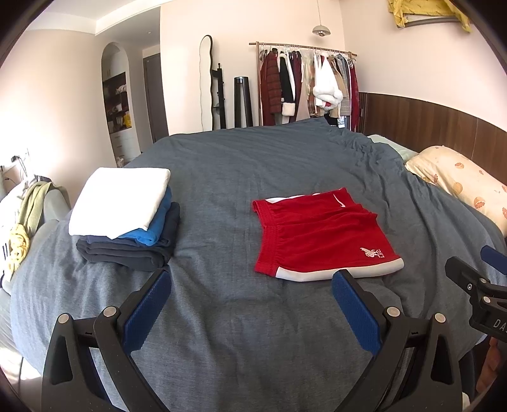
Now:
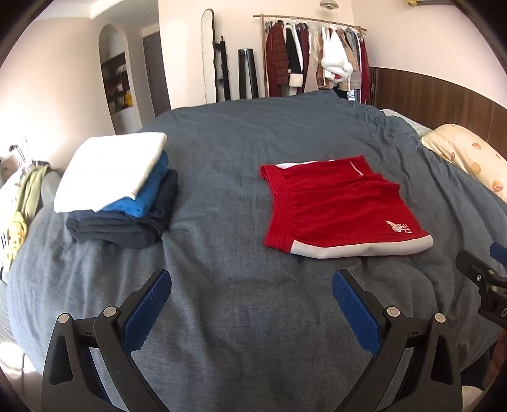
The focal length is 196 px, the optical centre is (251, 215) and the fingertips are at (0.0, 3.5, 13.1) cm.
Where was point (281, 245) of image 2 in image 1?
[268, 271]
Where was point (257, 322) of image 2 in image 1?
[248, 330]
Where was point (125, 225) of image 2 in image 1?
[135, 251]
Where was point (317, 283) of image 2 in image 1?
[298, 300]
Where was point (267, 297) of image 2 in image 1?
[256, 311]
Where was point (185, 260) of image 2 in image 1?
[190, 282]
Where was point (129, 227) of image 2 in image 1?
[139, 252]
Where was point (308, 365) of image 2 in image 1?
[289, 364]
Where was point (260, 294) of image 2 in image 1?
[251, 309]
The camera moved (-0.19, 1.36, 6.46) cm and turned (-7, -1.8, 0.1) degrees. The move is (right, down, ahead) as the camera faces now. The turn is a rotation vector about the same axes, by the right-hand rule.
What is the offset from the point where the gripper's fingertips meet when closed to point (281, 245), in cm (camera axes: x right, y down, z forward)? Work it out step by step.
In image 1: (268, 271)
Lens distortion: small
Without the rotation = (268, 271) rotated by (7, 1.8, -0.1) degrees = (274, 246)
Shift in x = 274 − 281 = -7 px, too small to triangulate
Depth ≈ 26.3 cm
Right of the camera = (x − centre x) × depth / focal length = (281 − 251) × 26.3 / 196 = 4.0 cm
Down from the camera = (y − centre y) × depth / focal length = (245 − 215) × 26.3 / 196 = 4.0 cm
From the fingertips = (right, down, depth) − fingertips = (4.0, 4.0, 26.3) − (0.0, 3.5, 13.1) = (4.0, 0.5, 13.2) cm
If I closed now, would that point be between the fingertips? no
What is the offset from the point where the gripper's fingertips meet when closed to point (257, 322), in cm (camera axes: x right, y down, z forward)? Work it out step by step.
In image 1: (248, 330)
Lens distortion: too large to triangulate
Depth ≈ 17.8 cm
Right of the camera ≈ 0.6 cm
Down from the camera ≈ 10.9 cm
From the fingertips = (right, down, depth) − fingertips = (0.6, 10.9, 17.8) − (0.0, 3.5, 13.1) = (0.6, 7.4, 4.7) cm
If I closed now, would that point be between the fingertips? no
